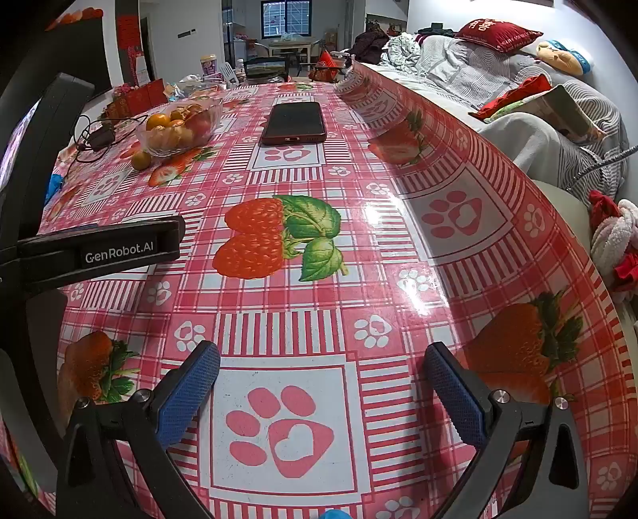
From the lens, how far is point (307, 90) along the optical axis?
0.428 meters

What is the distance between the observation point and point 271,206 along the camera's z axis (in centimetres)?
17.8

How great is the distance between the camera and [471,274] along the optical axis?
12.9cm

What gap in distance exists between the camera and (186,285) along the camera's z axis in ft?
0.442

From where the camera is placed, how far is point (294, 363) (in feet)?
0.363

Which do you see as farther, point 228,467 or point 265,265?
point 265,265

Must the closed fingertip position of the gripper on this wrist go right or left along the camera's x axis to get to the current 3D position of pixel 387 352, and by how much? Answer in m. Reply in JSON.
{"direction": "right", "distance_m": 0.031}

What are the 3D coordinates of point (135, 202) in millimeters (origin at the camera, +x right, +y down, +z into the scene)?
(-188, -71, 189)

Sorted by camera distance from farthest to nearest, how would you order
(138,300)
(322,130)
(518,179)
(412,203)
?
(322,130), (412,203), (138,300), (518,179)

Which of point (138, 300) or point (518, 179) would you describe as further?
point (138, 300)

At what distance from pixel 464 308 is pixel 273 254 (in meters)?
0.119

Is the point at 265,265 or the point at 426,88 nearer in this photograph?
the point at 265,265

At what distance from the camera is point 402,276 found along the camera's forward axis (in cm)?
14.0

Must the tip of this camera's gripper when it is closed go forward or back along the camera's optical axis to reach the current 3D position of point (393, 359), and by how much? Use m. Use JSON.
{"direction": "back", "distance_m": 0.018}

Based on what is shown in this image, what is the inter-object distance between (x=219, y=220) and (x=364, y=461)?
17.6cm

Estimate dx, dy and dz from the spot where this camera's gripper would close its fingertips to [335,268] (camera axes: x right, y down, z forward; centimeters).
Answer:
(0.7, -3.9, 1.5)

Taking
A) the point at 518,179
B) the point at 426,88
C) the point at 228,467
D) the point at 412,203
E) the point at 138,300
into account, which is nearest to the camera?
the point at 228,467

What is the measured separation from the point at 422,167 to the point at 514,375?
182 millimetres

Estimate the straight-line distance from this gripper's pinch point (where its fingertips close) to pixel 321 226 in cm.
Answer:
7.7

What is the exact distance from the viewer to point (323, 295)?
0.133m

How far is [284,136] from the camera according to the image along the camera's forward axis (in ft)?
0.791

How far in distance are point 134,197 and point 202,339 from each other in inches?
7.57

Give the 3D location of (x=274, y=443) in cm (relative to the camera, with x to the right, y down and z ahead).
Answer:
(-2.1, 7.4, 8.7)

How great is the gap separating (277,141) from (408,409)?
0.891 feet

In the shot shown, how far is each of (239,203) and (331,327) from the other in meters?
0.123

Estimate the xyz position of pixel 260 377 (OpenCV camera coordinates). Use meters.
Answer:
(-0.029, 0.049, 0.106)

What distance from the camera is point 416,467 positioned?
0.253 ft
